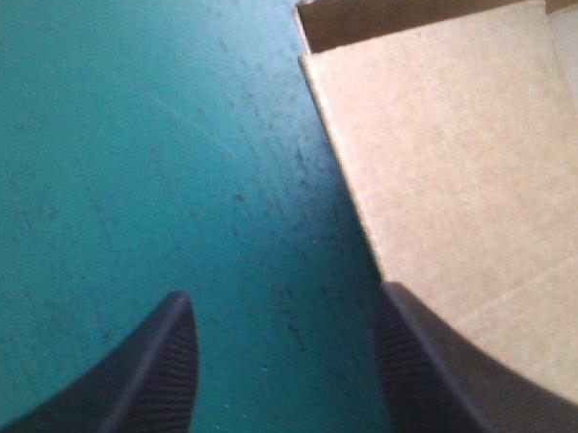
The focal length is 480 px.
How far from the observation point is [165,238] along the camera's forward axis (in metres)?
0.266

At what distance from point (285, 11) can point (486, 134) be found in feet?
0.444

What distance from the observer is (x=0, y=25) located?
0.270 m

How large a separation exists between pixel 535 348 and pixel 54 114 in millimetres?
260

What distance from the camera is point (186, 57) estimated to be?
0.256 m

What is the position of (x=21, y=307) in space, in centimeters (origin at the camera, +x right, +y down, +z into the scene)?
(-15.7, 5.3, 28.1)

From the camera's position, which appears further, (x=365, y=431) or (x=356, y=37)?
(x=365, y=431)

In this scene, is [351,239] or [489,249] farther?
[351,239]

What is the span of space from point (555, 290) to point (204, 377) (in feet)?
0.600

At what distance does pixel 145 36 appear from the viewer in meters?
0.258

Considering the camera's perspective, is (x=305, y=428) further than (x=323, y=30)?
Yes

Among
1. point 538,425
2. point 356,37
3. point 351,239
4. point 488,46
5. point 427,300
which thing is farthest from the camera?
point 351,239

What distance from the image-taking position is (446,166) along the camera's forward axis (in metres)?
0.152

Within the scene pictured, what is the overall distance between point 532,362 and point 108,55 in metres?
0.248

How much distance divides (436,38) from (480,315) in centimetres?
9.0

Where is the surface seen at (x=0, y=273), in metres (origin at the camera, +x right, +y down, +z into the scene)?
(-0.170, 0.034, 0.281)

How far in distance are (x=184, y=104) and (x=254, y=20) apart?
58mm

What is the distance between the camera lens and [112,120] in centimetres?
26.4

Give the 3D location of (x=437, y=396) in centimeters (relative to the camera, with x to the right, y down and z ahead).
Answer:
(2.4, 2.9, 8.0)

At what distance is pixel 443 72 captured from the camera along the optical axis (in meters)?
0.157

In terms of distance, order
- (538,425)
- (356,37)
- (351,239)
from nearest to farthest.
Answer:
(538,425) < (356,37) < (351,239)

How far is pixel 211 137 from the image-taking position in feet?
0.844

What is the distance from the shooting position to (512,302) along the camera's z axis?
0.157m
